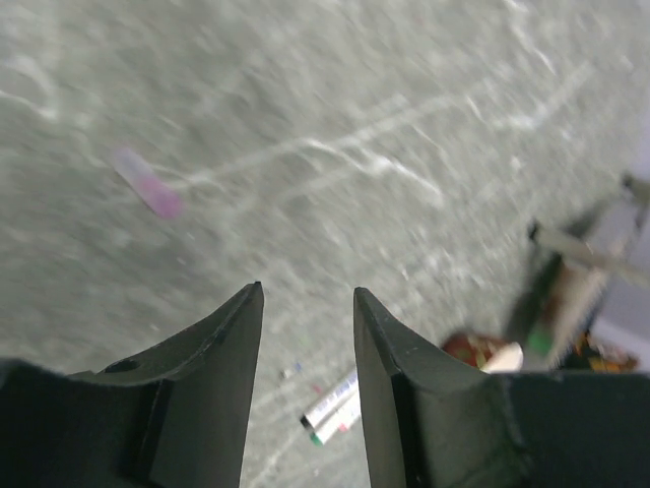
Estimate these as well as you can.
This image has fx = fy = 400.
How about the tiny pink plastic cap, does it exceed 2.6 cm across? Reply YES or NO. NO
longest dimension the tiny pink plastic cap Physically, the tiny pink plastic cap is about 4.3 cm in length.
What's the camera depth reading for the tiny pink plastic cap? In camera coordinates, the tiny pink plastic cap has a depth of 19.2 cm.
